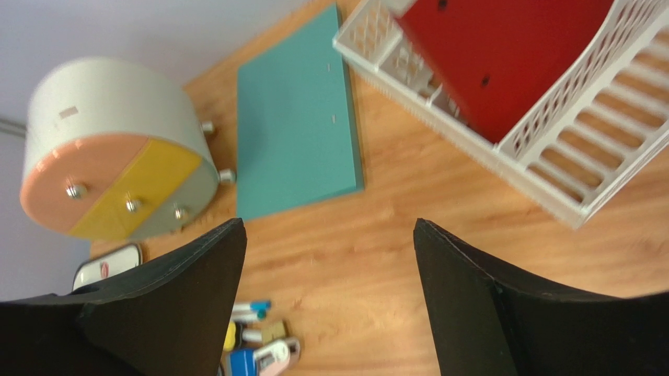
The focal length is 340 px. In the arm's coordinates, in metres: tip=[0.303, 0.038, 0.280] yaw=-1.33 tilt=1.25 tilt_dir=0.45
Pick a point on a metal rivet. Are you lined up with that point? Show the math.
Metal rivet: at (75, 191)
Where the gripper would land, going straight down: (458, 266)
Error right in the image ≈ -0.408 m
Error up in the image ≈ 0.094 m
Image right, in the arm's axes = (cos(yaw), sin(yaw)) = (cos(-1.33), sin(-1.33)) = (0.238, -0.971)
Image up, in the arm's axes = (-sin(yaw), cos(yaw)) = (0.971, 0.238)
Move = error right × image right + error up × image up = -0.408 × (0.238, -0.971) + 0.094 × (0.971, 0.238) = (-0.006, 0.419) m
Target = tip + move = (0.303, 0.038) + (-0.006, 0.419) = (0.297, 0.457) m
Length of the move = √((-0.006)² + 0.419²) = 0.419 m
Lined up (within 0.02 m)? 0.419 ≥ 0.02, so no
